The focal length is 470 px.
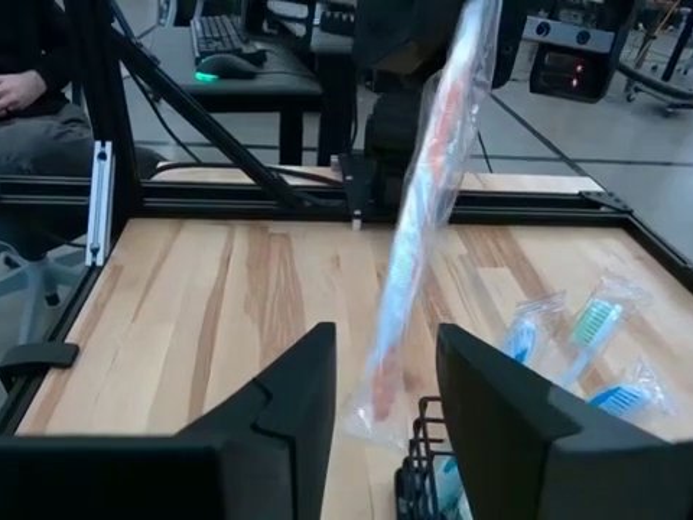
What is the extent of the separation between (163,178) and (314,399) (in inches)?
27.88

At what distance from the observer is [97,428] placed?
1.220 feet

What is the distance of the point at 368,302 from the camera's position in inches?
20.81

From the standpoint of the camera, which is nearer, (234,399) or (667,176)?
(234,399)

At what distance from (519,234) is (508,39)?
1.663 feet

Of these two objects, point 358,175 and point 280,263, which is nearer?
point 280,263

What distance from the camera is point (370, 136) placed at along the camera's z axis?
0.609 metres

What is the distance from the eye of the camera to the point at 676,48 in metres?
4.640

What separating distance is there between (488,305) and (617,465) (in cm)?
51.6

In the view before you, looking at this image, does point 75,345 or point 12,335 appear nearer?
point 75,345

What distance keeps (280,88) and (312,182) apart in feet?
1.046

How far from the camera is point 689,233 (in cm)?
259.4

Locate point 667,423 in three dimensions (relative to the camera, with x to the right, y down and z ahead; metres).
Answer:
(0.292, 0.149, 0.424)

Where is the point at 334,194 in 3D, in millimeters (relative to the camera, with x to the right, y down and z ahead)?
(-18, -97, 692)

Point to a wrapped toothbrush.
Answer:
[422, 188]

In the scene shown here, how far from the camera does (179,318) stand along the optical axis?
1.578 feet

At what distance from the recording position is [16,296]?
1656mm

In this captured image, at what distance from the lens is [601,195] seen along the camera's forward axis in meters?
0.760
